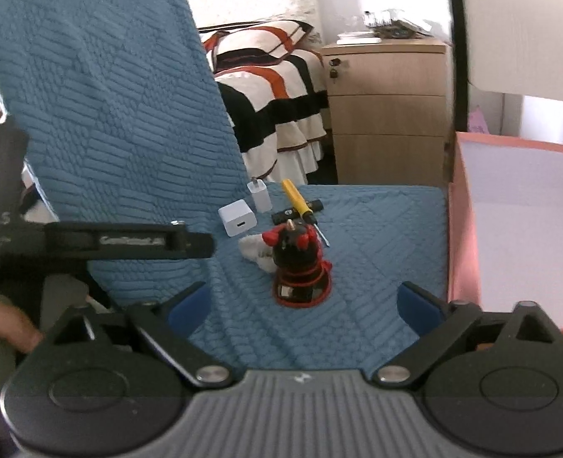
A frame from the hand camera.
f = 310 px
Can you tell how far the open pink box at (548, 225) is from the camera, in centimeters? Somewhere near 32.9cm.
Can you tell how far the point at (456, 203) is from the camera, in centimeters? Somewhere near 33.9cm.
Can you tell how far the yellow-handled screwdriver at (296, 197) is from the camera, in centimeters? Somewhere near 47.9cm.
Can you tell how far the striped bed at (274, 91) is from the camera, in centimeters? Somewhere near 78.1cm.
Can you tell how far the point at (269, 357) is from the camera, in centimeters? Somewhere near 29.6cm.
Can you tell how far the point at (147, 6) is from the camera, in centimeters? Somewhere near 34.7cm.
